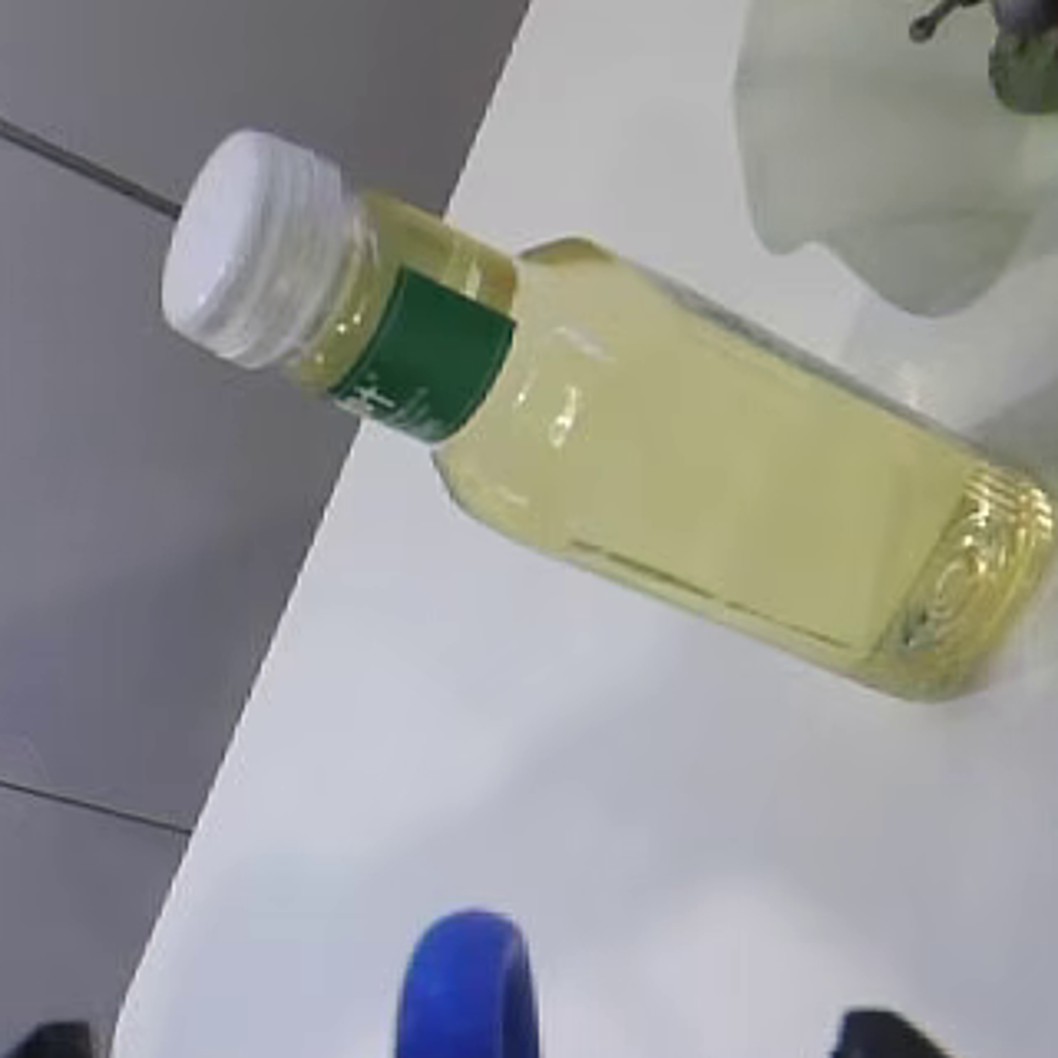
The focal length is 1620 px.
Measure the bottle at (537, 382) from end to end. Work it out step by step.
True size: about 20.9 cm
Endpoints: (186, 207), (1014, 621)
Apparent size = sqrt((1014 - 186)^2 + (621 - 207)^2) = 926 px
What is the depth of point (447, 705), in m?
0.605
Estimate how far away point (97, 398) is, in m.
0.978
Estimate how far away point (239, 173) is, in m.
0.299
